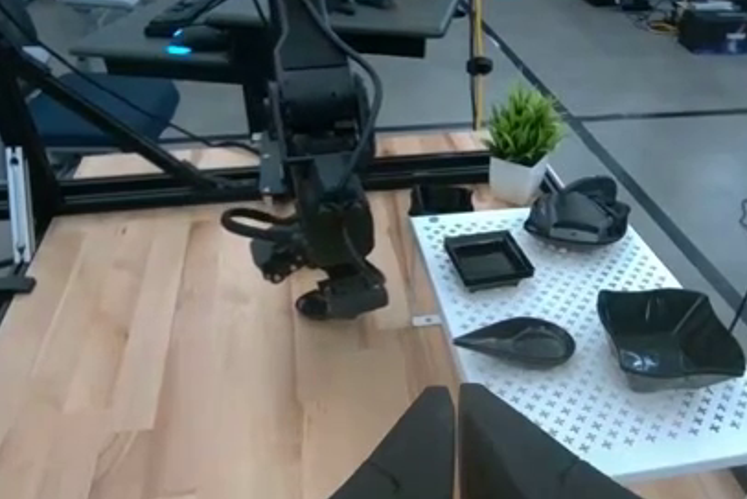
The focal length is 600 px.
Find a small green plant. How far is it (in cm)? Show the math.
Pixel: (525, 122)
Edges: (495, 156), (551, 100)
Size in pixels = √((551 - 495)² + (156 - 100)²) = 79 px
Actual size ≈ 10.6 cm
Depth = focal length × actual size / size in pixels = 600 × 10.6 / 79 = 80.5 cm
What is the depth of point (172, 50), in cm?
118.4
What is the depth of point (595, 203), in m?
0.570
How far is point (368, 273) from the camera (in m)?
0.573
